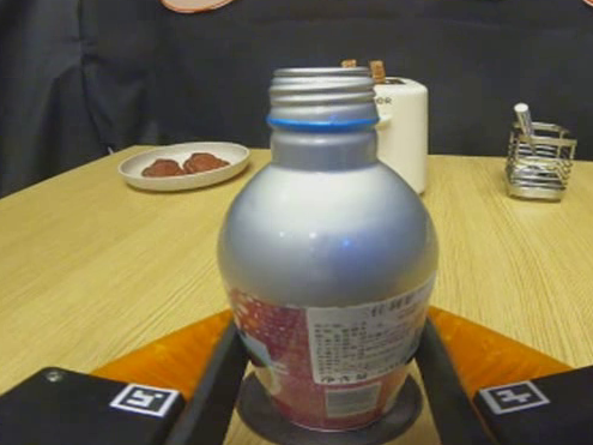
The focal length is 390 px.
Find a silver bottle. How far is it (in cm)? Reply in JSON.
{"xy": [327, 238], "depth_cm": 9.6}
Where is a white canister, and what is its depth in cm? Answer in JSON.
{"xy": [397, 94], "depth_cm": 46.1}
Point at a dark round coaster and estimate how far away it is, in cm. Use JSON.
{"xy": [290, 436], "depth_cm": 15.1}
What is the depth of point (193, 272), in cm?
33.7
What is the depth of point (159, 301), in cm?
28.7
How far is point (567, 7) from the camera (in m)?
0.567
